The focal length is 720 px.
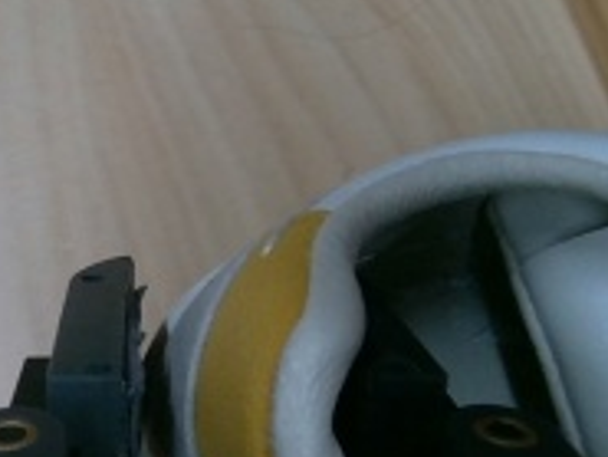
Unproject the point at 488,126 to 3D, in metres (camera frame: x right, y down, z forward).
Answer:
(0.047, -0.027, 0.205)

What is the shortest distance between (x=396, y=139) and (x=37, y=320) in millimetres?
103

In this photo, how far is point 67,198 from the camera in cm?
17.0

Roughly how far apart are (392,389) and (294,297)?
0.014 metres

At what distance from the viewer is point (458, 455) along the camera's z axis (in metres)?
0.069

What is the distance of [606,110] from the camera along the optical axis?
0.708ft

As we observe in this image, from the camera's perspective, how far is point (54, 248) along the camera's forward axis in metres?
0.166

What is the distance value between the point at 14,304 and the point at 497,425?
12.2cm

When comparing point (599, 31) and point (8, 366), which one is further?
point (599, 31)

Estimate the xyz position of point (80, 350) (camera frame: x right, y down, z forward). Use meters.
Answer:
(-0.025, 0.014, 0.076)

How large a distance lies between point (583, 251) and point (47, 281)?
115 millimetres

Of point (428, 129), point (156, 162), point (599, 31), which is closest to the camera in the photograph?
point (156, 162)

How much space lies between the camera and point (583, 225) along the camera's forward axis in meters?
0.101

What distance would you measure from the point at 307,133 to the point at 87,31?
0.064 metres

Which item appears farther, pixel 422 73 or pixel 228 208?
pixel 422 73

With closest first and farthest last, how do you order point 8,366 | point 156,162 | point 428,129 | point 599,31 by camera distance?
point 8,366 → point 156,162 → point 428,129 → point 599,31

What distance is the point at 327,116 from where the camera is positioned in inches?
7.67

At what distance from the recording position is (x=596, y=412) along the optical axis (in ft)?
0.325

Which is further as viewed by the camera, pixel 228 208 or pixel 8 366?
pixel 228 208

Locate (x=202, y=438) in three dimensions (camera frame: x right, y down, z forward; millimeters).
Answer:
(-11, 22, 74)

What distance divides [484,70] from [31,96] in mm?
122

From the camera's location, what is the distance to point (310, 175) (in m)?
0.189

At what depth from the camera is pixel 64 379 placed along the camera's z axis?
7.1 centimetres
